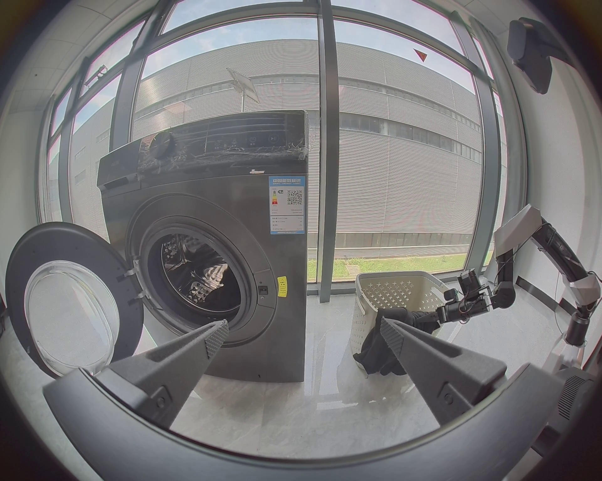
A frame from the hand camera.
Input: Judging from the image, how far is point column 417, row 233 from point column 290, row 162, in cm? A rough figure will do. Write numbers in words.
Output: one hundred sixteen centimetres
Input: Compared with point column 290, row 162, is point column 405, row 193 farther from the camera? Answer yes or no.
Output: yes
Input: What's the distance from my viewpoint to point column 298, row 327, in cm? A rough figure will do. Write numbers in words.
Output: forty centimetres
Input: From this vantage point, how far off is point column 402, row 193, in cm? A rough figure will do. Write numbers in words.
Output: ninety-four centimetres
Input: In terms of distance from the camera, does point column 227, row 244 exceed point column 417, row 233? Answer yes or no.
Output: no
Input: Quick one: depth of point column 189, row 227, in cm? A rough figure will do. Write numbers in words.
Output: thirty-one centimetres
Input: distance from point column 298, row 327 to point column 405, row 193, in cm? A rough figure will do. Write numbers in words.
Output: one hundred three centimetres
